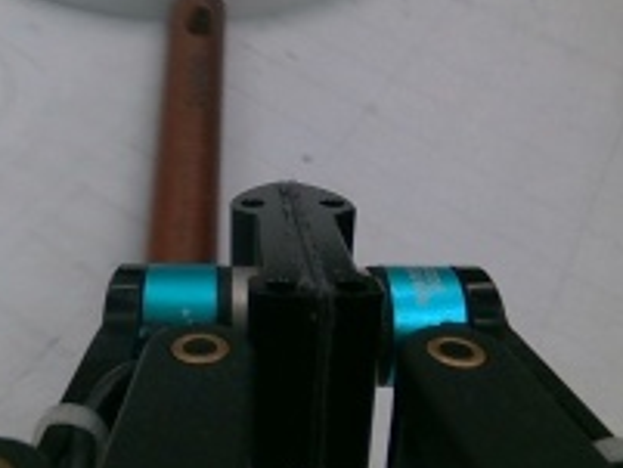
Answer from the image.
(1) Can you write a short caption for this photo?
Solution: A black gripper with bright blue parts above a pale surface, near a brown handle.
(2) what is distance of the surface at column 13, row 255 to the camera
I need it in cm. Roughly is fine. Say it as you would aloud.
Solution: Sixteen centimetres
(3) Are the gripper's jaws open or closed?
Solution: The gripper looks closed, with its two black fingers pressed together in the middle.
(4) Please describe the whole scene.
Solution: A black gripper with shiny blue cylindrical parts and brass-coloured rings fills the lower part of the view. Behind it, a reddish-brown handle with a hole near its end lies on a pale, lightly marked surface. Part of a greyish rounded shape shows at the top edge.
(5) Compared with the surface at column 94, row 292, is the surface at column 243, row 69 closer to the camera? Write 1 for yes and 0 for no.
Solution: 0
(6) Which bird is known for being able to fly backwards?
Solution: The hummingbird
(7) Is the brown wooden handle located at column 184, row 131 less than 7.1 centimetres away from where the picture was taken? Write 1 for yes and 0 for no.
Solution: 0
